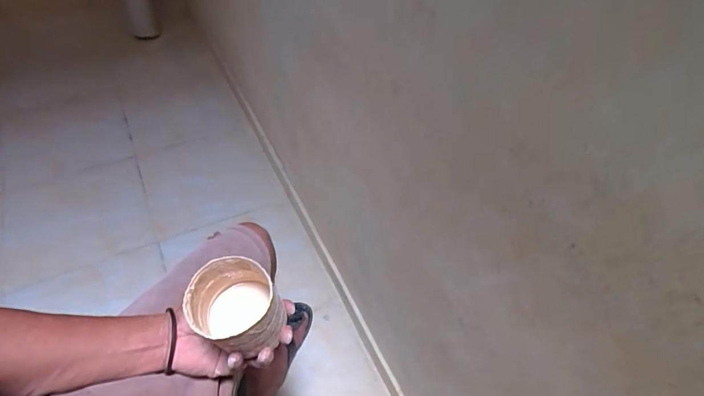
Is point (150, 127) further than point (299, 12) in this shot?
Yes

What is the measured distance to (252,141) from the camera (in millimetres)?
1500

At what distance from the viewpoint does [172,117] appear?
159.8cm

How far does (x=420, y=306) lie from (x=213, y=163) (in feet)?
3.238

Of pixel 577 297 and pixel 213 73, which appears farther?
pixel 213 73

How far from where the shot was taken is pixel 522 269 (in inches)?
16.14

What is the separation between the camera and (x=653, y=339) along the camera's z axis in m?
0.299

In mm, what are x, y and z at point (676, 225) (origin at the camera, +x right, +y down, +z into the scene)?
(202, 17, 254)

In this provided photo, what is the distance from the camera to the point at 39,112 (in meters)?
1.576

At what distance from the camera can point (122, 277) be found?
3.795 feet

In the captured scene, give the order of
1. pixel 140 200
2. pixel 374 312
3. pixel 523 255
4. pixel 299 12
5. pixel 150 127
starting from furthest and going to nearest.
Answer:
pixel 150 127
pixel 140 200
pixel 299 12
pixel 374 312
pixel 523 255

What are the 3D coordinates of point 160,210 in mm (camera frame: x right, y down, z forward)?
(-599, 40, 1276)

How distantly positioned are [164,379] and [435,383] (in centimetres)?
47.3

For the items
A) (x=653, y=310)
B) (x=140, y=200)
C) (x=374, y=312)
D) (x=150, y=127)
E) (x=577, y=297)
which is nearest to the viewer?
(x=653, y=310)

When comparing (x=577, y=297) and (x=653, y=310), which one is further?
(x=577, y=297)

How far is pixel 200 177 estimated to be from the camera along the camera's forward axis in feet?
4.489

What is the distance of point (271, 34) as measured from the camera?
4.022 ft

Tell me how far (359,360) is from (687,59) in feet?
3.190

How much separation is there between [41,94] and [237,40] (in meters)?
0.873

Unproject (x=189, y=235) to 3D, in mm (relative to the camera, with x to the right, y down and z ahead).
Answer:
(-486, 113, 1217)

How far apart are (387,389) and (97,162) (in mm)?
1248

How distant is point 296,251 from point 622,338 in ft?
3.189

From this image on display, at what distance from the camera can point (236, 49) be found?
1442mm
